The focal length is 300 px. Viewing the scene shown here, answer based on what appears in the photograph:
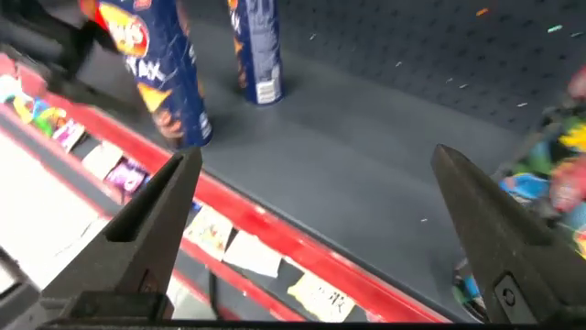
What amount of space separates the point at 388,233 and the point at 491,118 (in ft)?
0.828

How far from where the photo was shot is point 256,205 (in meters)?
0.337

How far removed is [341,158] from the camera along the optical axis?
1.239ft

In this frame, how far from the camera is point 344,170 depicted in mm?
364

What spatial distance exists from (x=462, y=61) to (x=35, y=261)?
1.595m

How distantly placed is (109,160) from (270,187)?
74.8 centimetres

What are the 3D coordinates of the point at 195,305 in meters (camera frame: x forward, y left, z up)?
(1.089, 0.344, -0.499)

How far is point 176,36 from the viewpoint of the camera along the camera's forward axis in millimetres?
273

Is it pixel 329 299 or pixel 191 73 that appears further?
pixel 329 299

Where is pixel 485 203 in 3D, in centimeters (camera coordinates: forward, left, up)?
(9.2, -5.9, -1.1)

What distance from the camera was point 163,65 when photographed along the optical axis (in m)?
0.281

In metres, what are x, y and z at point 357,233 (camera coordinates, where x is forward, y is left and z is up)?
(0.312, -0.068, -0.069)

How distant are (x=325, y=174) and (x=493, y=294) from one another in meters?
0.276

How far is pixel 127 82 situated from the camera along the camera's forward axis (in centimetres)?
49.0

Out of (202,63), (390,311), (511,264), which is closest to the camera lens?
(511,264)

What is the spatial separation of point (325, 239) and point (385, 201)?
8.4 cm

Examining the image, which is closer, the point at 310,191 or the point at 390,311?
the point at 390,311

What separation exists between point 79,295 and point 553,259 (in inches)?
4.28

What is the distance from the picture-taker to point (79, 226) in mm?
1294

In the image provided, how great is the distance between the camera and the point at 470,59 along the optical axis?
1.271 ft

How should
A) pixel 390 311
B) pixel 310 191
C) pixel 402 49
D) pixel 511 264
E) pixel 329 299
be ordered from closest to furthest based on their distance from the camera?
pixel 511 264
pixel 390 311
pixel 310 191
pixel 402 49
pixel 329 299

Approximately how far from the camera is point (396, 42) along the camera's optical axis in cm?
42.7

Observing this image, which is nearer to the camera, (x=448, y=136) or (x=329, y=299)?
(x=448, y=136)
